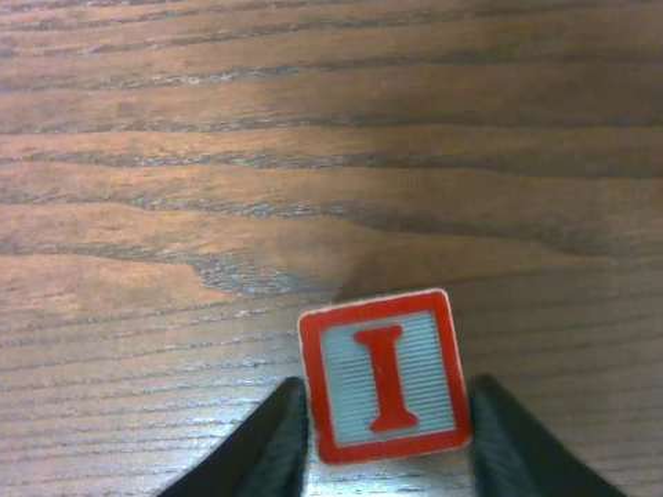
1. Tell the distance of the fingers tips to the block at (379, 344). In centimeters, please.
1.8cm
